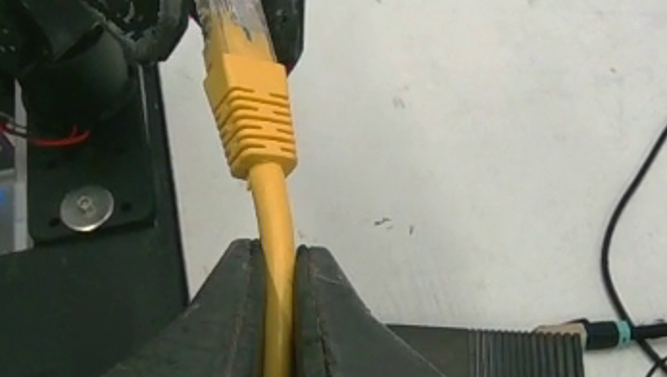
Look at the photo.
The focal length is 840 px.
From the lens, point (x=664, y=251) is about 43.9 cm away.
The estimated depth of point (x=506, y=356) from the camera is 38.4 cm.
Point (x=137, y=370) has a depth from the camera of 8.8 cm.
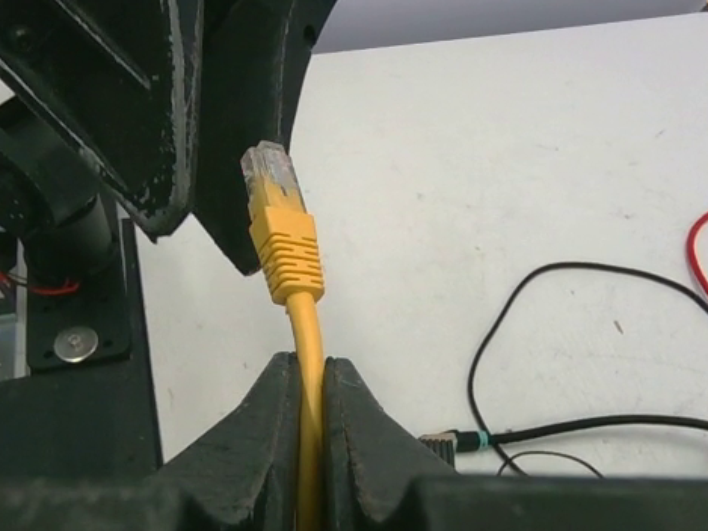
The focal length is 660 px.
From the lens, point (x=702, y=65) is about 75.0 cm away.
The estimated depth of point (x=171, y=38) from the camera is 15.7 cm.
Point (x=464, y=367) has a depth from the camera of 47.2 cm.
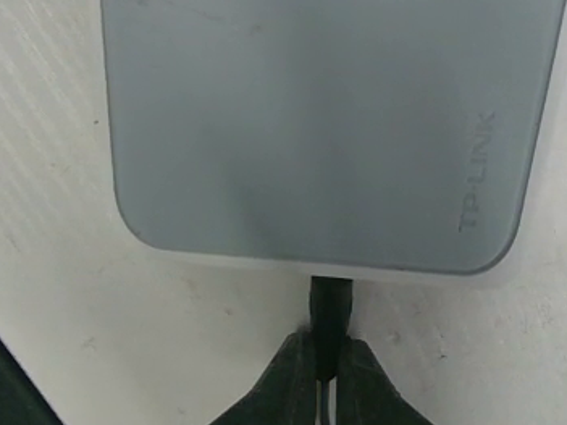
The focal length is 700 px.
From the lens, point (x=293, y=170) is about 11.6 cm away.
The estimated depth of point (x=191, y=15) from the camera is 11.1 cm.
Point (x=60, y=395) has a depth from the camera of 16.2 cm.
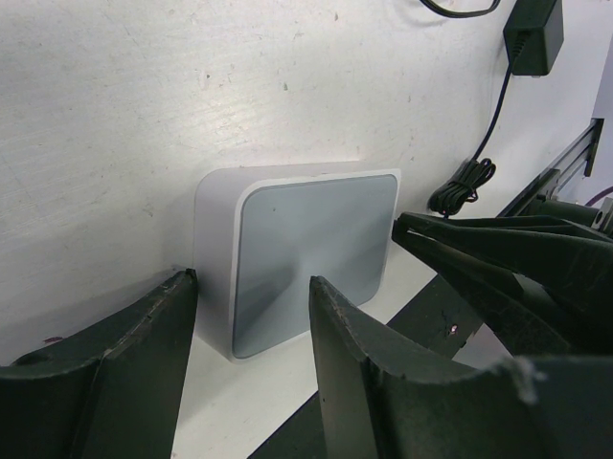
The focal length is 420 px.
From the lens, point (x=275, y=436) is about 22.3 cm away.
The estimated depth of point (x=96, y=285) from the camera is 12.1 cm.
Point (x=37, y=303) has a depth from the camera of 10.9 cm.
